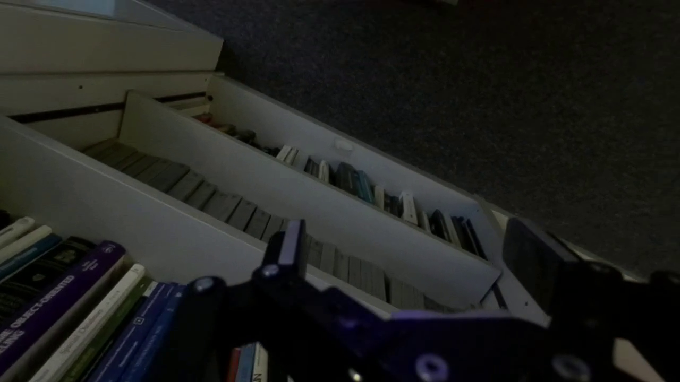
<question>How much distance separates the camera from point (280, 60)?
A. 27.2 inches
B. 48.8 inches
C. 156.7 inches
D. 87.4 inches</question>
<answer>B</answer>
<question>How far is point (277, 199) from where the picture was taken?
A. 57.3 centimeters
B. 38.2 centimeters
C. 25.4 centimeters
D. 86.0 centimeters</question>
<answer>D</answer>
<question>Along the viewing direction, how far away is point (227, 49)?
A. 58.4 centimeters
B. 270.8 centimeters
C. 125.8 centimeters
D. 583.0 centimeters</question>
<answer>C</answer>
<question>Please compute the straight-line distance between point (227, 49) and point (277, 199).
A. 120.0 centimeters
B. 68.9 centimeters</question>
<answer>B</answer>
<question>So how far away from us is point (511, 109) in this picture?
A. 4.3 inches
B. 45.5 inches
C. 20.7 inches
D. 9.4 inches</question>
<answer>B</answer>
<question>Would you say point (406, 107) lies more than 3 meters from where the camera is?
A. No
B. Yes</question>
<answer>A</answer>
